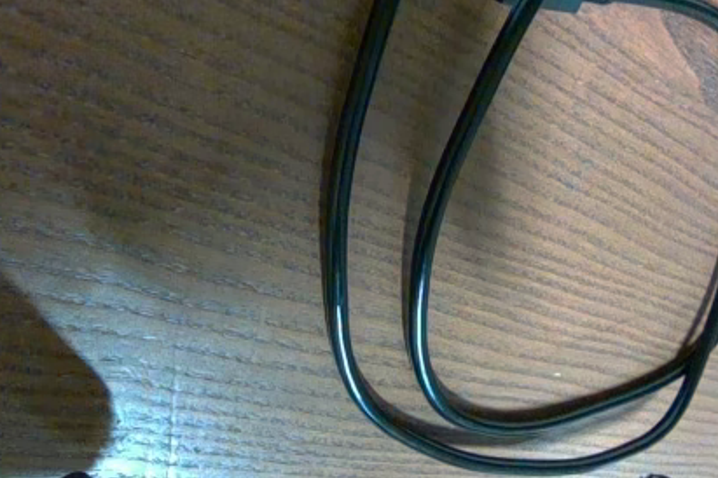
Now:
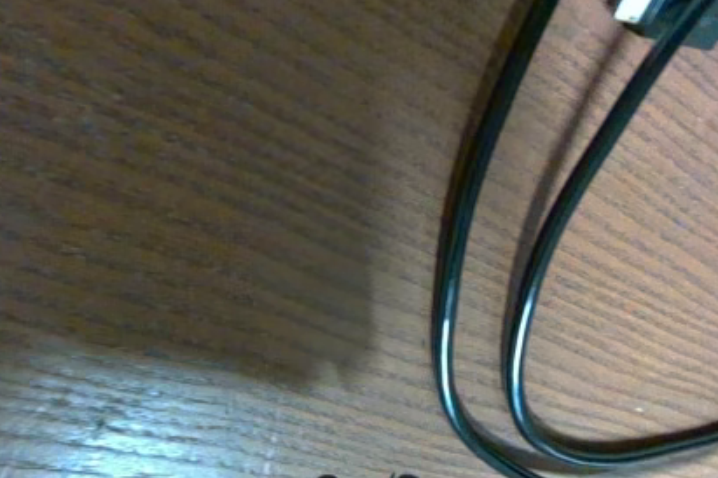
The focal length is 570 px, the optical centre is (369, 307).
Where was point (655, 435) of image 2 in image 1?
[578, 397]
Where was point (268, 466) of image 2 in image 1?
[171, 472]
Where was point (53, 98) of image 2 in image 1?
out of view
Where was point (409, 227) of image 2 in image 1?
[287, 215]
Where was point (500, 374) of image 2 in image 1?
[407, 354]
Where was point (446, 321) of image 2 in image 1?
[339, 307]
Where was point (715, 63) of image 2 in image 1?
[586, 25]
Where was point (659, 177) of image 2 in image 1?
[545, 142]
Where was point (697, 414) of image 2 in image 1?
[617, 372]
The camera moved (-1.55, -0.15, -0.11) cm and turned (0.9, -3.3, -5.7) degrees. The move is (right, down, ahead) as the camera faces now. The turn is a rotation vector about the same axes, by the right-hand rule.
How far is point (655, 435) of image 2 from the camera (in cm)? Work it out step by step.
Match in image 1: (578, 397)
Lens distortion: small
Without the rotation = (578, 397) rotated by (-0.9, 3.3, 5.7) degrees = (606, 431)
Disparity in x = 606 - 655 = -49 px
Pixels from centre = 606 - 369 = 237 px
Depth = (focal length * move right - pixels from centre * move ahead) / disparity = (570 * (-1.55) - 237 * (-0.11)) / (-49) = (-883.5 - (-26.07)) / (-49) = -857.43 / (-49) = 17.5 cm
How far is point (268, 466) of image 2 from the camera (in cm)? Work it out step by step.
Match in image 1: (171, 472)
Lens distortion: small
Without the rotation = (171, 472) rotated by (-0.9, 3.3, 5.7) degrees = (191, 460)
Disparity in x = 191 - 268 = -77 px
Pixels from centre = 191 - 369 = -178 px
Depth = (focal length * move right - pixels from centre * move ahead) / disparity = (570 * (-1.55) - (-178) * (-0.11)) / (-77) = (-883.5 - 19.58) / (-77) = -903.08 / (-77) = 11.7 cm
